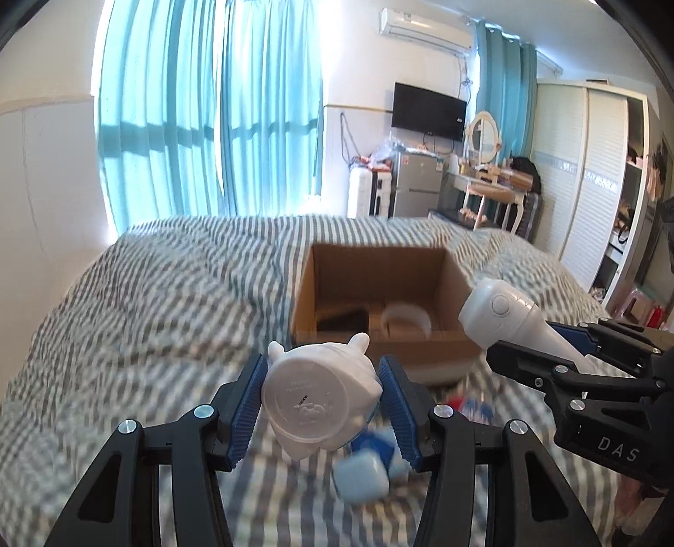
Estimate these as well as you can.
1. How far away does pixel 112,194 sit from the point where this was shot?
786 mm.
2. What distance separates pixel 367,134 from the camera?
2162 mm.
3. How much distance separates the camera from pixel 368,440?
228 mm.
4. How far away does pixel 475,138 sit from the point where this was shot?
2154 mm.
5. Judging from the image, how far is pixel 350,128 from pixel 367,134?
158 mm.
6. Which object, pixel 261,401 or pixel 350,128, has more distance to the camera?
Pixel 350,128.
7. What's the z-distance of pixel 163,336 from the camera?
267 mm.
